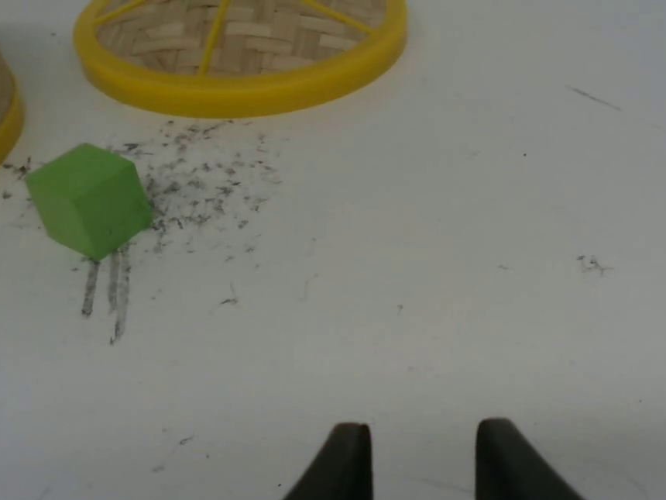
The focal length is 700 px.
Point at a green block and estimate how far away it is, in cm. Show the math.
Location: (88, 198)
Edge pixels: (65, 153), (119, 248)
Size in the image = √((119 - 65)² + (248 - 153)²) = 109 px
Real size ≈ 4.3 cm
Depth = focal length × real size / size in the image = 700 × 4.3 / 109 = 27.6 cm
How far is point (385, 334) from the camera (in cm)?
25.7
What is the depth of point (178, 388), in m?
0.241
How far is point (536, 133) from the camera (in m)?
0.351
